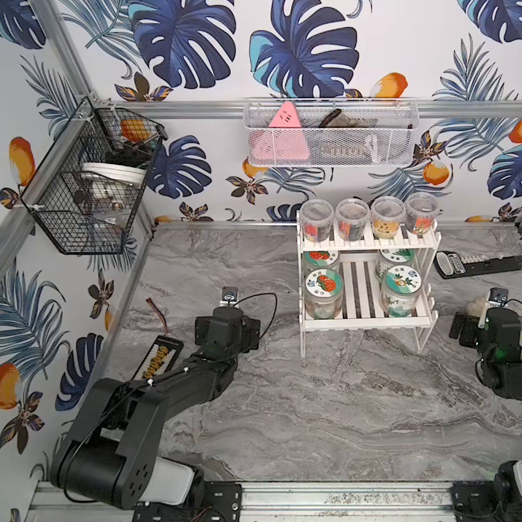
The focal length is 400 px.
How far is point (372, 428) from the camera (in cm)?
85.7
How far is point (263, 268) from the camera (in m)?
1.13
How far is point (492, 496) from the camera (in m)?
0.76
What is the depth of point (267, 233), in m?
1.23
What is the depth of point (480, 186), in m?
1.17
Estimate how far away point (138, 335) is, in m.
1.00
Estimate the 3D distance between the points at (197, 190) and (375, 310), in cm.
65.7
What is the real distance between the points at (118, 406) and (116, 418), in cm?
1.4
